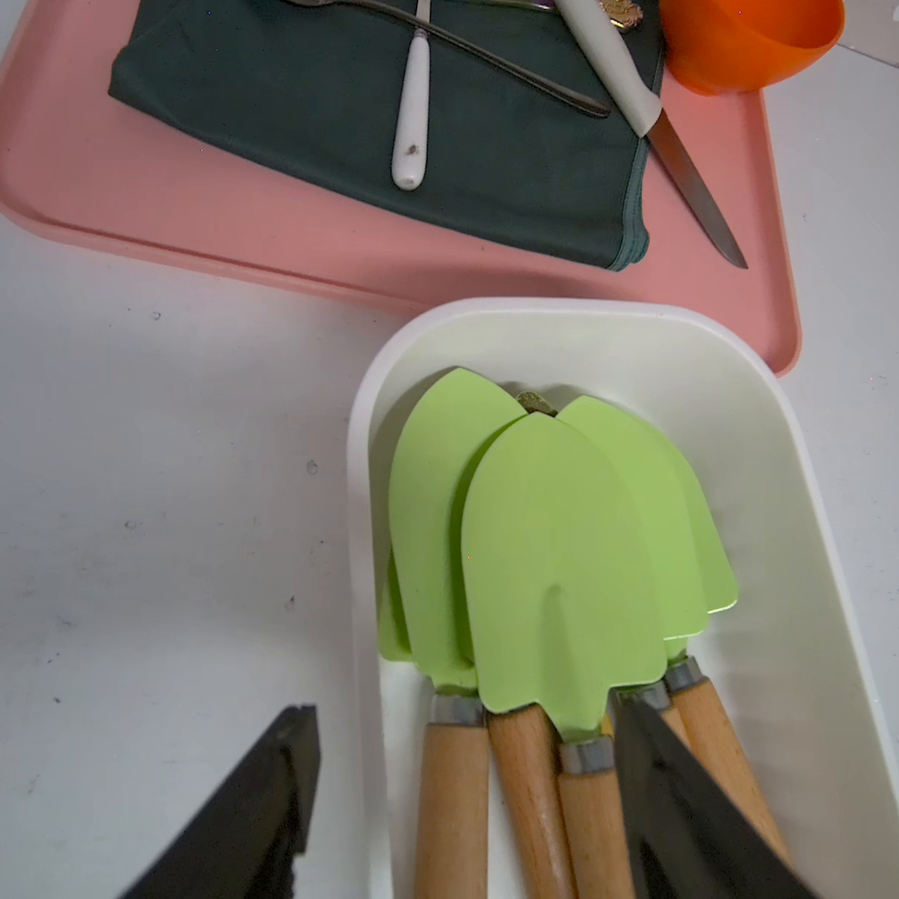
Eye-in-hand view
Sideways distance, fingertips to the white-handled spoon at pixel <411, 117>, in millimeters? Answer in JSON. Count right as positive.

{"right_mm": -27}

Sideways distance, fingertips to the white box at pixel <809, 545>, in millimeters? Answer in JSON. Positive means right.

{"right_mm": 119}

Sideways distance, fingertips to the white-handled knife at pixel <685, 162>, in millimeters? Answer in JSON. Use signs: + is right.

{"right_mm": 127}

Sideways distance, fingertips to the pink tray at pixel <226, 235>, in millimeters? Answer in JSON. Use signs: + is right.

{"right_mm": -102}

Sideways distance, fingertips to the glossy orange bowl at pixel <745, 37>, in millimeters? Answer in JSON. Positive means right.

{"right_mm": 147}

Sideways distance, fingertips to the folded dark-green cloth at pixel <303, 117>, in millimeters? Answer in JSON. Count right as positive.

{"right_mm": -76}

